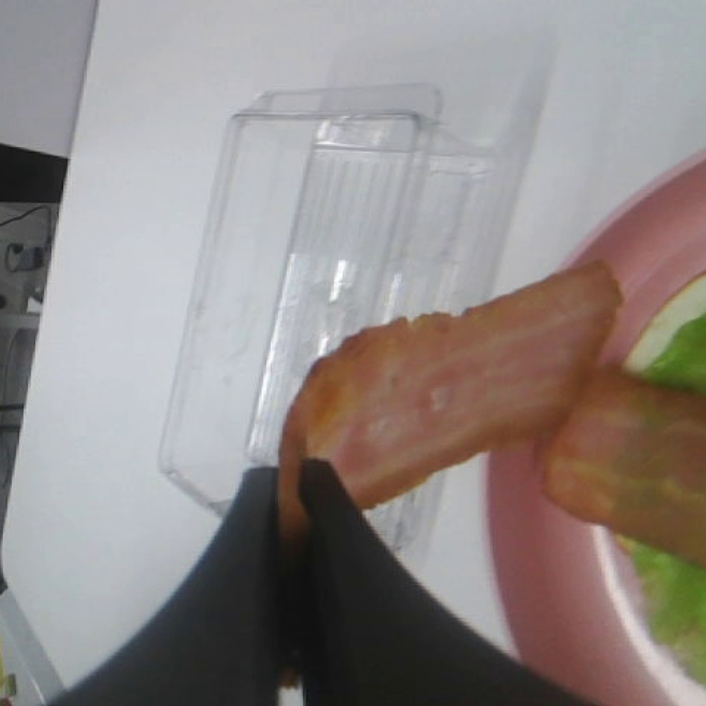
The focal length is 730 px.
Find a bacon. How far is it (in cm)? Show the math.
Position in the image: (646, 462)
Opposite edges: (639, 540), (678, 391)
Size in the image = sqrt((678 - 639)^2 + (540 - 391)^2) = 154 px
Real size ≈ 4.3 cm
Distance = focal length * real size / size in the image = 730 * 4.3 / 154 = 20.4 cm
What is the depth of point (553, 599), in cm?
23.9
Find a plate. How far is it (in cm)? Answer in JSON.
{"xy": [567, 592], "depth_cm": 23.9}
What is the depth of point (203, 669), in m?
0.066
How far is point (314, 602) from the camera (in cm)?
8.9
